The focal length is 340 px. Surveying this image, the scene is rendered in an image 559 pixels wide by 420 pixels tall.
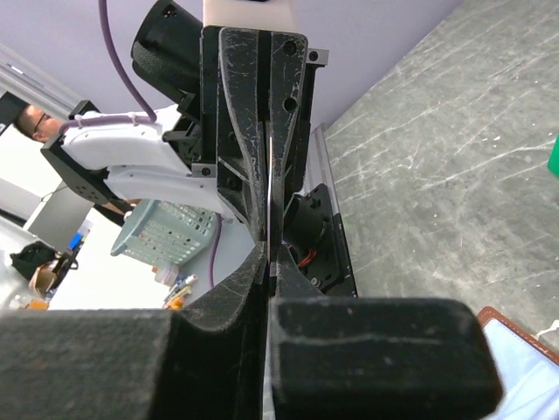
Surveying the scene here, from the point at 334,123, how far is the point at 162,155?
39.5 centimetres

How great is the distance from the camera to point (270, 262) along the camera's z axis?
0.397 ft

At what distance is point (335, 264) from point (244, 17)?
312 millimetres

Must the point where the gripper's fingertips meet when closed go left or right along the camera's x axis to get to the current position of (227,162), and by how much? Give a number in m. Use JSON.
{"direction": "left", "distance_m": 0.033}

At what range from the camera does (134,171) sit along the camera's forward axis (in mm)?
449

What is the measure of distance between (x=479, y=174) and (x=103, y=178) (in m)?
0.465

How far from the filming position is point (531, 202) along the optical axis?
11.61 inches

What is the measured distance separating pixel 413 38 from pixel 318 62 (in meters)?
0.480

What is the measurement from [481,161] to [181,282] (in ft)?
2.309

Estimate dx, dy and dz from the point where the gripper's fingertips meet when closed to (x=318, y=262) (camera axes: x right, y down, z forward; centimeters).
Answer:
(4.7, 5.8, 31.7)

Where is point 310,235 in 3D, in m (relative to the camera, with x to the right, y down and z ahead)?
(0.034, 0.039, 0.475)

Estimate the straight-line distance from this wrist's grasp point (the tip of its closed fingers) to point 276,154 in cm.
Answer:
5.4

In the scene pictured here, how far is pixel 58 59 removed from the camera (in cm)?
63.5

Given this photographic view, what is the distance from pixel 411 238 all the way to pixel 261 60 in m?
0.266

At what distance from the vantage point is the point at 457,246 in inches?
12.97

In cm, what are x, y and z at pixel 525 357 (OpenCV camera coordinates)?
(16.4, 10.3, 23.3)

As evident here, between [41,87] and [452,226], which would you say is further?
[41,87]

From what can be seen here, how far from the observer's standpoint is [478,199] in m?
0.338

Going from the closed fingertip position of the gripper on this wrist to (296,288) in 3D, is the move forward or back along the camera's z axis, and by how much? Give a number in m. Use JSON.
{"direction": "back", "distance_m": 0.056}

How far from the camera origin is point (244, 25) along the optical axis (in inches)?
7.80

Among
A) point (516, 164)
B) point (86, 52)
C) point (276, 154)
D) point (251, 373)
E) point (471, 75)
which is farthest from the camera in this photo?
point (86, 52)

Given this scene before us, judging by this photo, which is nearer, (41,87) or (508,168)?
(508,168)

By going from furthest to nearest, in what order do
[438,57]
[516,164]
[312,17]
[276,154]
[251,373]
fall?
1. [312,17]
2. [438,57]
3. [516,164]
4. [276,154]
5. [251,373]

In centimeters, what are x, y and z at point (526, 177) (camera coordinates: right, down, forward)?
(22.0, -2.8, 31.1)

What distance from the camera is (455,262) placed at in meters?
0.321

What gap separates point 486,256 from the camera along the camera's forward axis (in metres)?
0.302

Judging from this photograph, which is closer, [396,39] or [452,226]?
[452,226]
